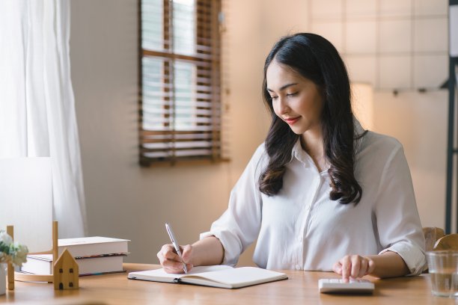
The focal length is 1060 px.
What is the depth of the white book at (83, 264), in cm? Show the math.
Opposite edges: (22, 265), (122, 264)
Real span: about 24.9 cm
Apparent span = sqrt((122 - 22)^2 + (265 - 264)^2) = 100 px
Depth = focal length * real span / apparent span = 1060 * 24.9 / 100 = 263.9 cm
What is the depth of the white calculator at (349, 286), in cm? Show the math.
Opposite edges: (317, 286), (374, 286)
Real span: about 12.5 cm
Apparent span = 374 - 317 = 57 px
Depth = focal length * real span / apparent span = 1060 * 12.5 / 57 = 232.5 cm
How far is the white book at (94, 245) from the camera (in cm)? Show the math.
Opposite edges: (58, 248), (128, 244)
Real span: about 17.6 cm
Apparent span = sqrt((128 - 58)^2 + (248 - 244)^2) = 70 px
Depth = focal length * real span / apparent span = 1060 * 17.6 / 70 = 266.5 cm
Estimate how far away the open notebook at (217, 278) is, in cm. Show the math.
Opposite edges: (128, 273), (283, 279)
Real span: about 36.8 cm
Apparent span = sqrt((283 - 128)^2 + (279 - 273)^2) = 155 px
Depth = focal length * real span / apparent span = 1060 * 36.8 / 155 = 251.7 cm
